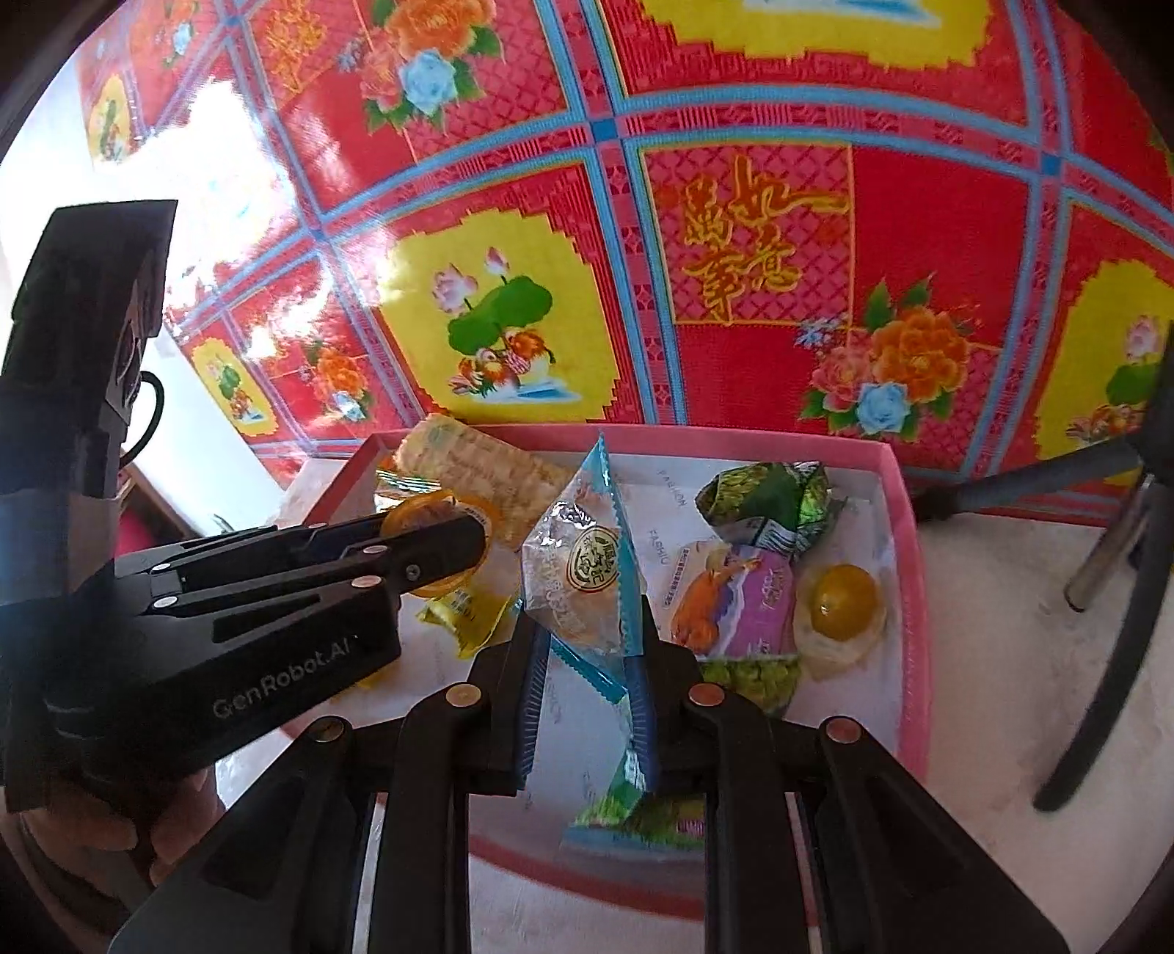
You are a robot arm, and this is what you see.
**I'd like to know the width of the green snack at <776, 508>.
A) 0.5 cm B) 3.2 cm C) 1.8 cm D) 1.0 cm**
B)

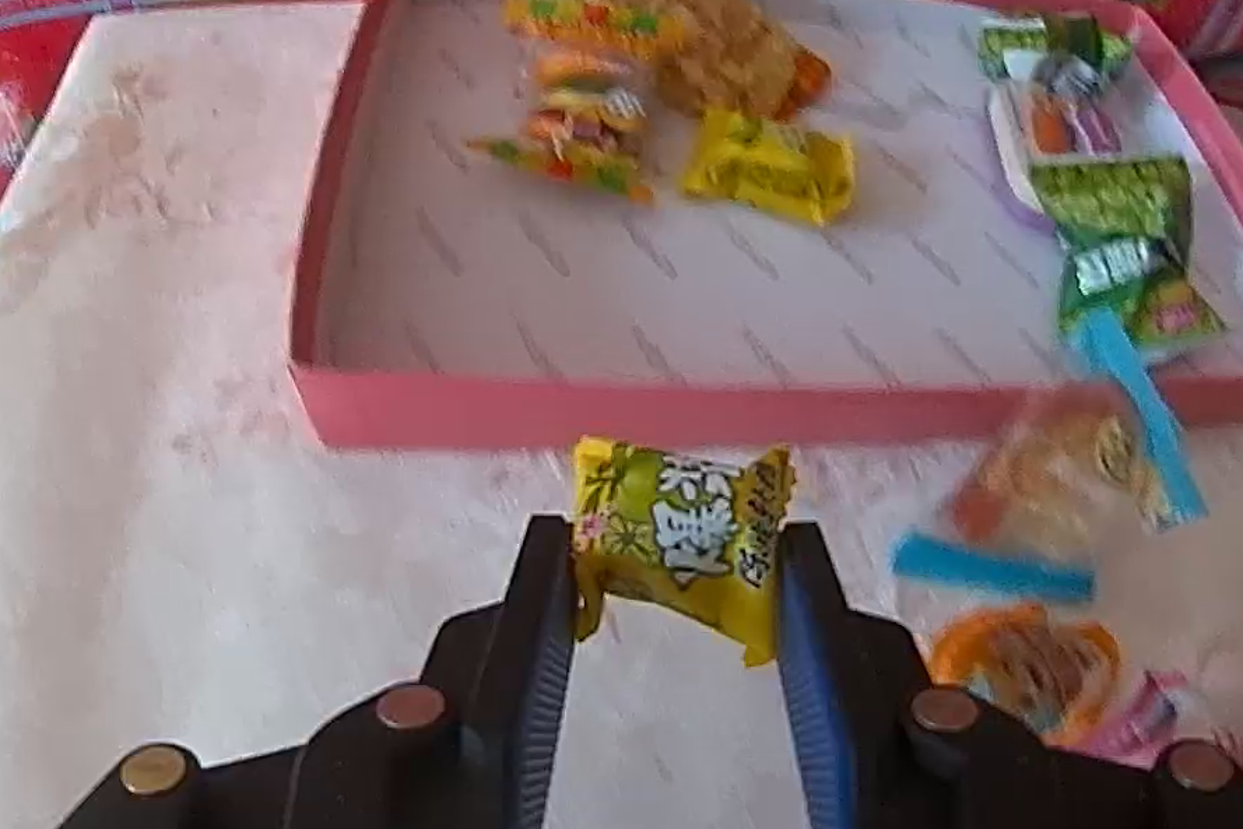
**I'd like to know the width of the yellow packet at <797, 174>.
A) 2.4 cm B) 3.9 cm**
A)

